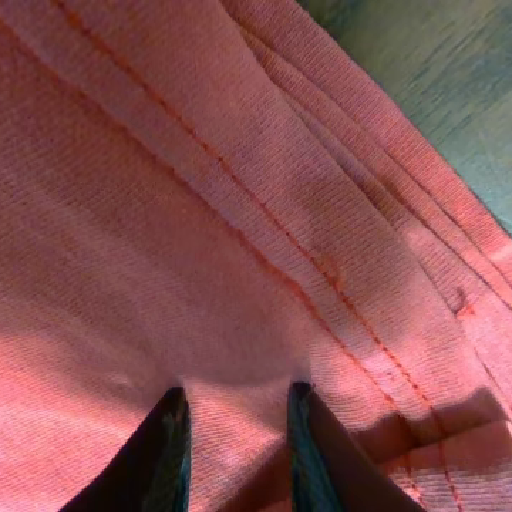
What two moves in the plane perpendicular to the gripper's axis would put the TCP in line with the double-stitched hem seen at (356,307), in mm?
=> 21 right; 30 up
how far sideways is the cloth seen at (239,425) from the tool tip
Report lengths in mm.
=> 1 right
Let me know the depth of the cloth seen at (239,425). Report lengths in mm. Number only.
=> 94
